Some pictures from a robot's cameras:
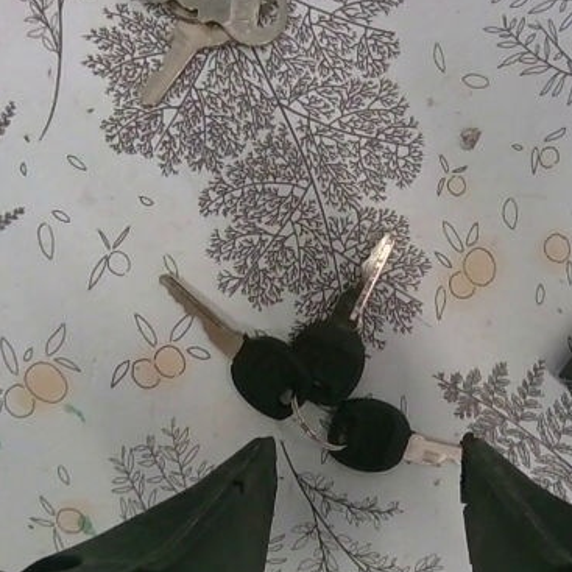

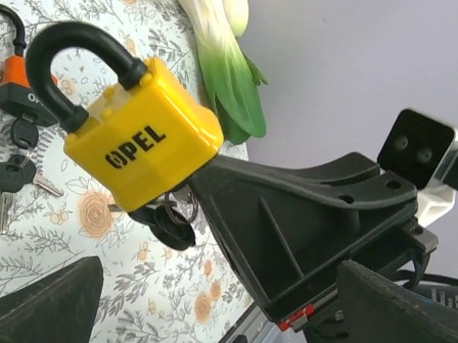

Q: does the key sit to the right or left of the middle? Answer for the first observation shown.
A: right
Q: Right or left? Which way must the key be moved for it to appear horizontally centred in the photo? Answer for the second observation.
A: right
